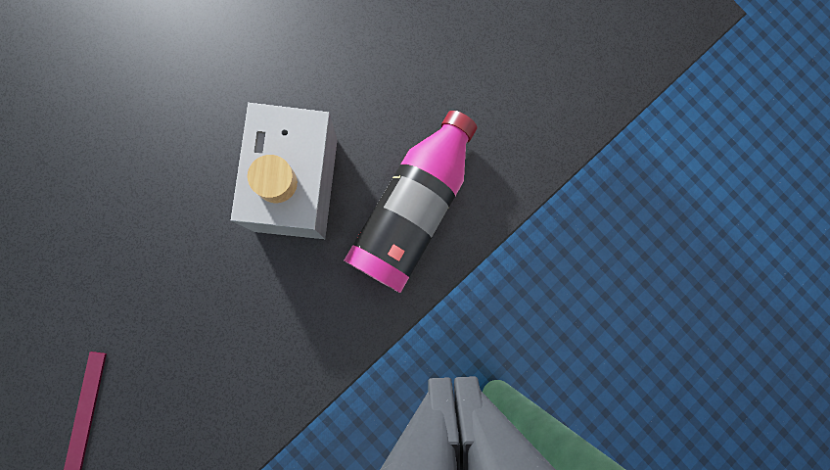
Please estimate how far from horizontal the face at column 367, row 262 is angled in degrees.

17°

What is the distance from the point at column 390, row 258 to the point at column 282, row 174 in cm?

10.5 cm

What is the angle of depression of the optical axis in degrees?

82°

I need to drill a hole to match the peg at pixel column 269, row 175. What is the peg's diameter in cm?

3.2 cm

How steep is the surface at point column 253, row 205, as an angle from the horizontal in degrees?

0°

